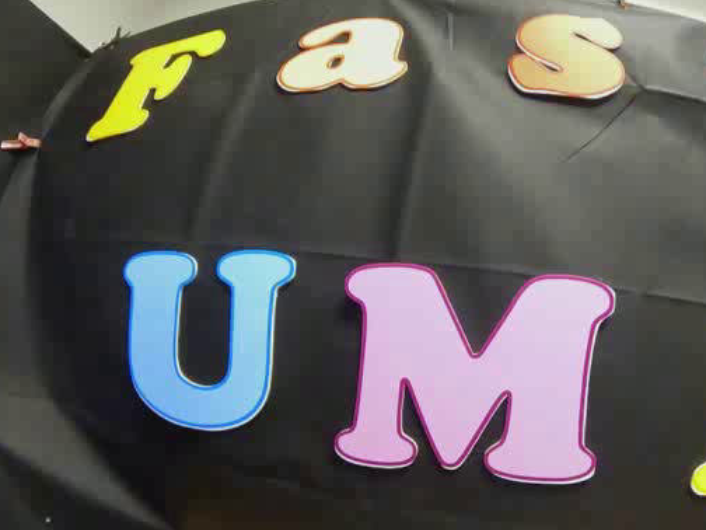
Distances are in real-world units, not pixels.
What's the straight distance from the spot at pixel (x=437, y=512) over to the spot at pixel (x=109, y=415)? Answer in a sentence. It's about 0.552 metres.
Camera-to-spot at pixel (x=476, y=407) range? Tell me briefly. Close to 0.506 metres.
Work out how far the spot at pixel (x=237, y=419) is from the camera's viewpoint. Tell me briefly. Around 0.608 metres.
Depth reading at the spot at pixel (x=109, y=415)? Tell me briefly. 0.635 metres or so.
